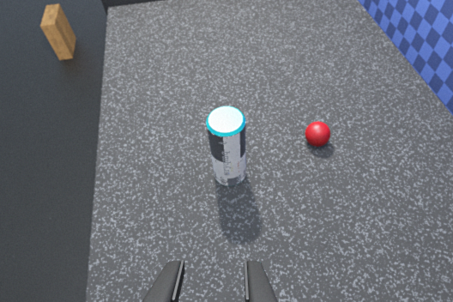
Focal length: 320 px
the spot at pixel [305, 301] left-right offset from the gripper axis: right by 10 centimeters
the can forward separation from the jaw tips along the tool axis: 27 centimeters
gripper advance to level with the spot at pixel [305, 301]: 20 centimeters
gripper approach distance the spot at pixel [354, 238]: 26 centimeters
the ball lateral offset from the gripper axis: right by 15 centimeters
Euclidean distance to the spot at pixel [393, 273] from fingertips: 36 centimeters
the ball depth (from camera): 53 centimeters
